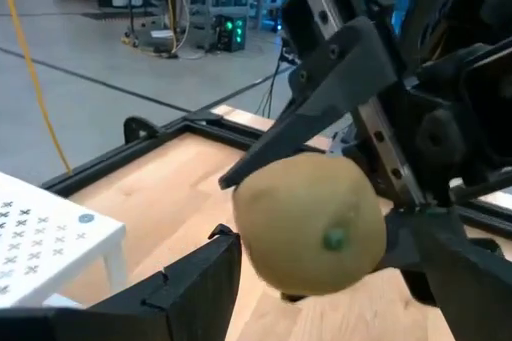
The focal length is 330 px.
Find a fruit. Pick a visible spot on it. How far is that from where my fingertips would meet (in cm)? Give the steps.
Where the fingertips would meet: pixel (330, 239), depth ≈ 11.0 cm
Fruit: pixel (308, 214), depth ≈ 8.8 cm
Ahead = object depth - fingertip depth = 8.8 - 11.0 = -2.2 cm
Right of the fingertips ≈ -0.8 cm
Down from the fingertips ≈ -1.1 cm
Total distance = sqrt(ahead^2 + right^2 + down^2) = sqrt((-2.2)^2 + (-0.8)^2 + (-1.1)^2) = 2.6 cm
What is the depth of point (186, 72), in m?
3.599
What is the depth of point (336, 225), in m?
0.089
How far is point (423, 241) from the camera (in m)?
0.106
